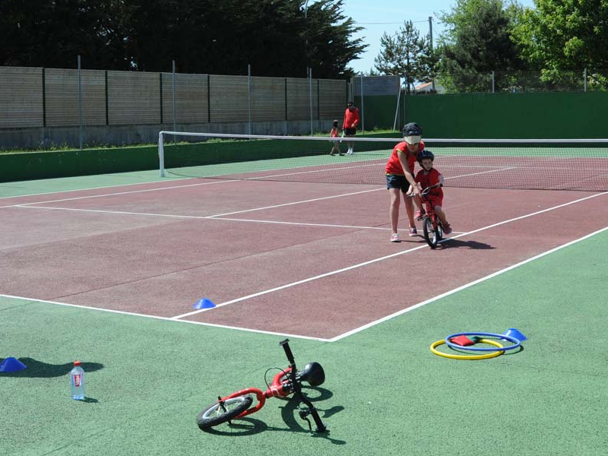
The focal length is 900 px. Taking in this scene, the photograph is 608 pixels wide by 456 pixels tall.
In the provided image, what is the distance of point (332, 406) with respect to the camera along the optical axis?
218 inches

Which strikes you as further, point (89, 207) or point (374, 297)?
point (89, 207)

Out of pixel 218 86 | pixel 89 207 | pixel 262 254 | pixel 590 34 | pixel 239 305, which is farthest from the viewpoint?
pixel 590 34

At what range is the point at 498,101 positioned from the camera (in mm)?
42188

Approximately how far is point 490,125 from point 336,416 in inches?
1517

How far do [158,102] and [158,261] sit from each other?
22280mm

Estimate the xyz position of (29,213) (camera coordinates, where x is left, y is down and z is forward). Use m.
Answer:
(4.93, -0.25, 16.38)

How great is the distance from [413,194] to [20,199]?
34.1 ft

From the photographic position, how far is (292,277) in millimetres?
9902

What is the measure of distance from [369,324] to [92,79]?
946 inches

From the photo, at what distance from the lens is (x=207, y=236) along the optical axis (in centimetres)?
1318

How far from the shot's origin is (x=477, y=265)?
1046cm

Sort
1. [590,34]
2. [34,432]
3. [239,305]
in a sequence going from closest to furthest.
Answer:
[34,432] < [239,305] < [590,34]

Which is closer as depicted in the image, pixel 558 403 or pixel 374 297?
pixel 558 403

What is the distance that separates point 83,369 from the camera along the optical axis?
6.41m

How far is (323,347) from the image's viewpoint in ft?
22.7

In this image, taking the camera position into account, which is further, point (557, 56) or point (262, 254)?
point (557, 56)

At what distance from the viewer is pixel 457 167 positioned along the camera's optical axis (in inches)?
1077

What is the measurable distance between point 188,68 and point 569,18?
21237 millimetres

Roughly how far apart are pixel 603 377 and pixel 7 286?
631 centimetres

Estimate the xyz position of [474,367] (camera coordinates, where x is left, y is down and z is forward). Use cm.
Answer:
(-120, 98, 628)

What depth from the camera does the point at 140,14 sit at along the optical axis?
4461 cm

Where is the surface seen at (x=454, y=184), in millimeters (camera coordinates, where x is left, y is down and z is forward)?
(-3631, -1052, 21552)
